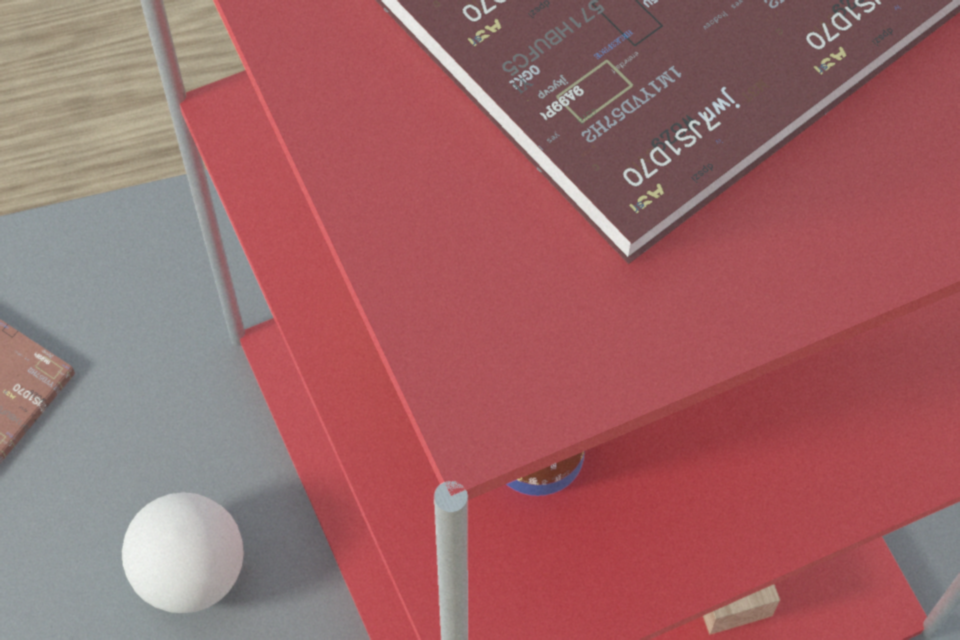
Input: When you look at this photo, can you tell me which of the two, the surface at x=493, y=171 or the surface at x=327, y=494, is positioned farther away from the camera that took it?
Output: Of the surface at x=493, y=171 and the surface at x=327, y=494, the camera is farther from the surface at x=327, y=494.
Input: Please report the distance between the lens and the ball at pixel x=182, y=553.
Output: Along the camera's viewing axis, the ball at pixel x=182, y=553 is 115.8 cm out.
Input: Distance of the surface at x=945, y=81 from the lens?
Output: By my estimate, the surface at x=945, y=81 is 68.4 cm from the camera.
